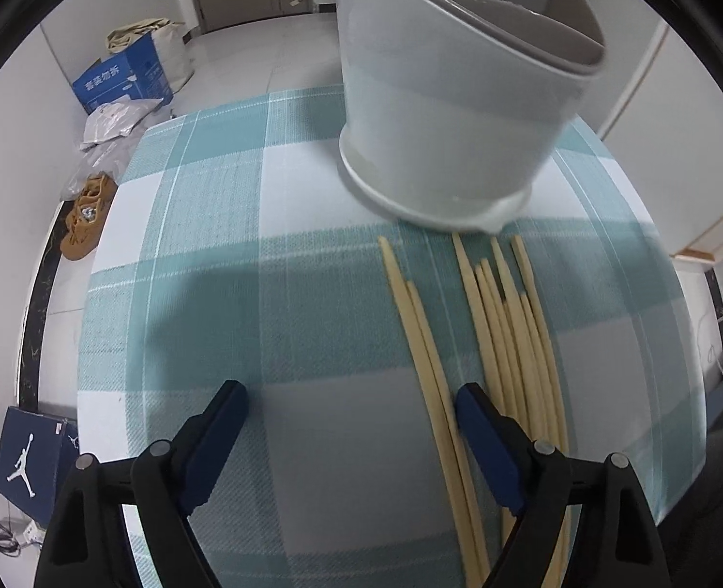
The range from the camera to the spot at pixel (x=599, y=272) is fourteen centimetres.
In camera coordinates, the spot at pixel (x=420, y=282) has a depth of fourteen centimetres.
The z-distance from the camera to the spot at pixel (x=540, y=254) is fifteen centimetres.
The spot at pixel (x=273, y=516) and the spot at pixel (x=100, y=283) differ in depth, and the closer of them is the spot at pixel (x=273, y=516).
